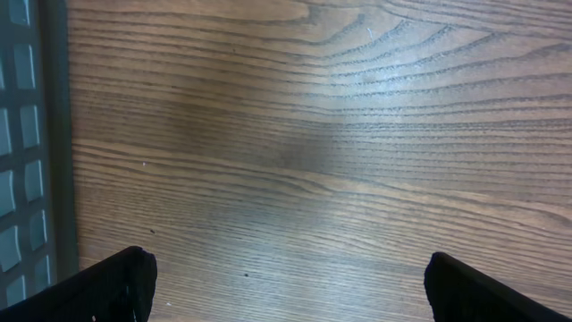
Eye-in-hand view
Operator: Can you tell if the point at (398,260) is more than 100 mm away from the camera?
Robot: Yes.
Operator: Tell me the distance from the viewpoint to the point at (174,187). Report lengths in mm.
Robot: 244
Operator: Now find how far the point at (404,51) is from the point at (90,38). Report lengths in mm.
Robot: 234
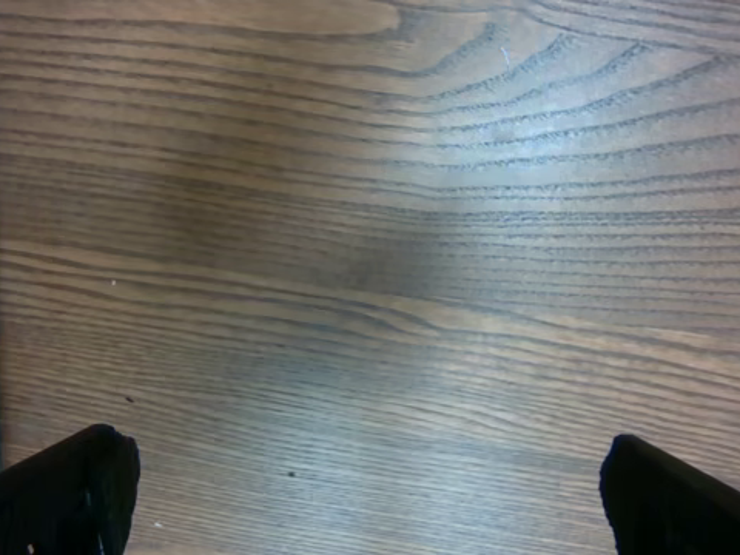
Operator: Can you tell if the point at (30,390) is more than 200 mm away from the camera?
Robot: Yes.
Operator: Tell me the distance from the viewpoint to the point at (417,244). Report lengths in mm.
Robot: 229
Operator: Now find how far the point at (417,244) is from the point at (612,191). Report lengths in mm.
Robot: 89
